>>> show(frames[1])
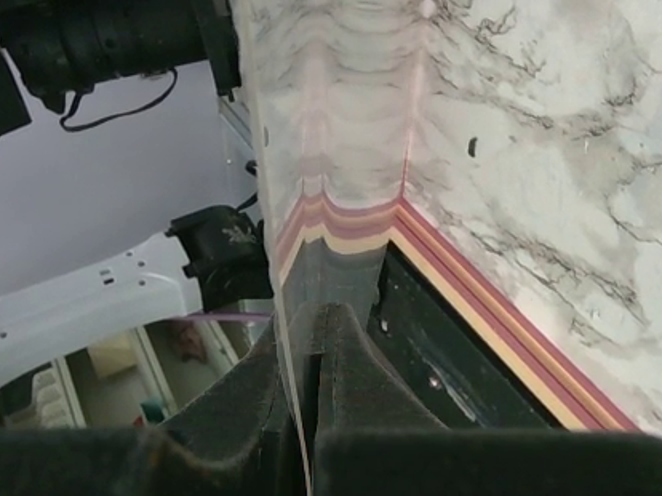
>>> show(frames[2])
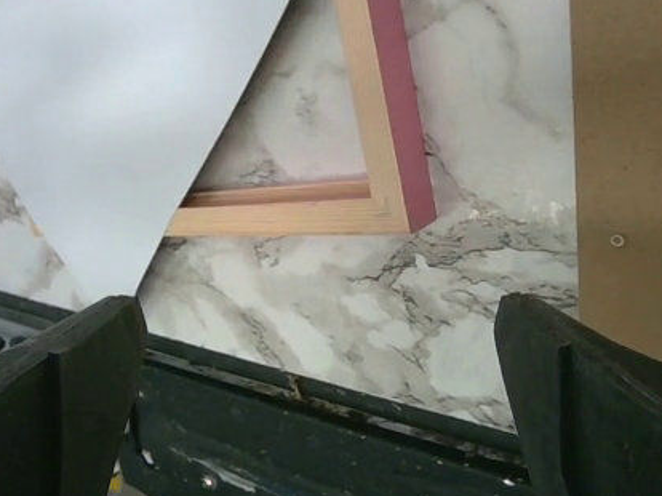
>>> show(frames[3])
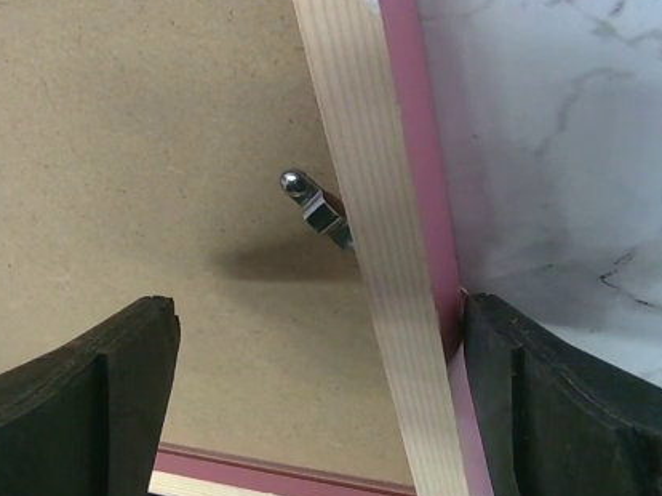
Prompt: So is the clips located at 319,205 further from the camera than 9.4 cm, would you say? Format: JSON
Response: {"value": true}

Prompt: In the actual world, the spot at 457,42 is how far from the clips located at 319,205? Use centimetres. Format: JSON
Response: {"value_cm": 4.8}

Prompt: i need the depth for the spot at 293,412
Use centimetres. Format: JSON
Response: {"value_cm": 19.4}

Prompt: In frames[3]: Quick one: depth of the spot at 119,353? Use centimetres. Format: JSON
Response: {"value_cm": 11.2}

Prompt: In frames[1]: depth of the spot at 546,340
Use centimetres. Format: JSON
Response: {"value_cm": 37.8}

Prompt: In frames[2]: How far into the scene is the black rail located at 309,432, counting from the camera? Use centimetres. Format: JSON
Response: {"value_cm": 35.7}

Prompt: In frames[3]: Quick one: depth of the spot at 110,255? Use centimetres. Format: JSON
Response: {"value_cm": 18.4}

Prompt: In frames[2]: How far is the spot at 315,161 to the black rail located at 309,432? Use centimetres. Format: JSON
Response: {"value_cm": 16.1}

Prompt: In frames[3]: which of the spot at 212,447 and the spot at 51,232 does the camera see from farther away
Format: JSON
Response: {"value": "spot at 212,447"}

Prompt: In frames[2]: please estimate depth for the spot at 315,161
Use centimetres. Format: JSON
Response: {"value_cm": 28.5}

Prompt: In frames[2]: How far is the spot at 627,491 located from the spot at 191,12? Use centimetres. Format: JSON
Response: {"value_cm": 26.5}

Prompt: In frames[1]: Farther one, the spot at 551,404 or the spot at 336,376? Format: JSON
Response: {"value": "spot at 551,404"}

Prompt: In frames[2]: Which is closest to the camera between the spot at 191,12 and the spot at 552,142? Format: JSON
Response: {"value": "spot at 552,142"}

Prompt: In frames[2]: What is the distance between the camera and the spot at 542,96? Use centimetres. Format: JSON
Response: {"value_cm": 20.9}

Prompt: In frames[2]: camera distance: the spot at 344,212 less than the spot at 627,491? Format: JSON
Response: {"value": false}

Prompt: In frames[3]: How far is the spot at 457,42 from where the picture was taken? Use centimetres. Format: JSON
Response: {"value_cm": 11.9}

